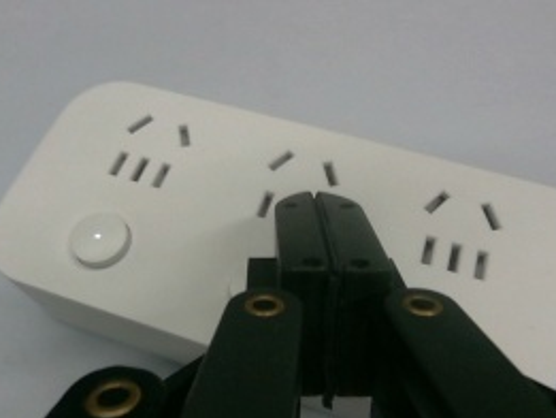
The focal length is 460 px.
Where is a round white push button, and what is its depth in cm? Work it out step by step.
Location: (99, 237)
Edges: (71, 240), (131, 240)
Apparent size = 131 − 71 = 60 px
True size ≈ 1.6 cm
Depth = focal length × true size / apparent size = 460 × 1.6 / 60 = 12.3 cm
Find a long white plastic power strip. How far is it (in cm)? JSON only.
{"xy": [514, 265], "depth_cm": 11.5}
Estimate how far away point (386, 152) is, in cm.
13.2
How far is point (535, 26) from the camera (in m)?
0.193
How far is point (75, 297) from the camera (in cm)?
11.5
